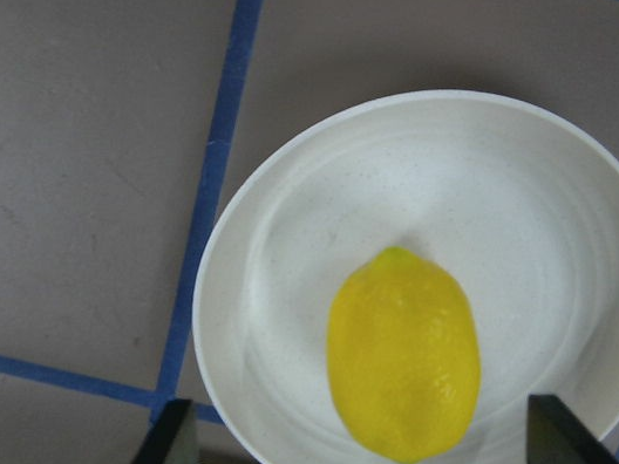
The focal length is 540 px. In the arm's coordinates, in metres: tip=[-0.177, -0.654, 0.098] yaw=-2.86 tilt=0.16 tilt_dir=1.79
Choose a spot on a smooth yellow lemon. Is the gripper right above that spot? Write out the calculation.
Smooth yellow lemon: pixel (403, 354)
Where the gripper would land: (352, 344)
Error right in the image: about 0.018 m
Error up in the image: about 0.000 m
Image right, in the arm's axes = (cos(yaw), sin(yaw)) = (cos(-2.86), sin(-2.86)) = (-0.961, -0.278)
Image up, in the arm's axes = (-sin(yaw), cos(yaw)) = (0.278, -0.961)
Move = error right * image right + error up * image up = 0.018 * (-0.961, -0.278) + 0.000 * (0.278, -0.961) = (-0.017, -0.005) m
Goal = tip + move = (-0.177, -0.654) + (-0.017, -0.005) = (-0.194, -0.659) m
Length of the move = sqrt((-0.017)^2 + (-0.005)^2) = 0.018 m
Lined up (within 0.02 m)? 0.018 < 0.02, so yes
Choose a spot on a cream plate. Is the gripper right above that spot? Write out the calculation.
Cream plate: pixel (291, 285)
Where the gripper would land: (352, 344)
Error right in the image: about -0.025 m
Error up in the image: about 0.003 m
Image right, in the arm's axes = (cos(yaw), sin(yaw)) = (cos(-2.86), sin(-2.86)) = (-0.961, -0.278)
Image up, in the arm's axes = (-sin(yaw), cos(yaw)) = (0.278, -0.961)
Move = error right * image right + error up * image up = -0.025 * (-0.961, -0.278) + 0.003 * (0.278, -0.961) = (0.025, 0.004) m
Goal = tip + move = (-0.177, -0.654) + (0.025, 0.004) = (-0.152, -0.650) m
Length of the move = sqrt(0.025^2 + 0.004^2) = 0.025 m
Lined up (within 0.02 m)? 0.025 >= 0.02, so no
